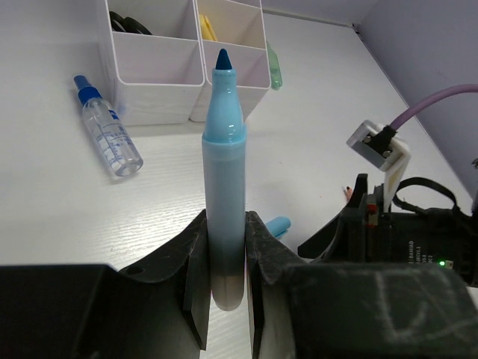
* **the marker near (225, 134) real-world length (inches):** 3.6
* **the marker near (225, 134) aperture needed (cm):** 1.3
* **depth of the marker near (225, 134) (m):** 0.090
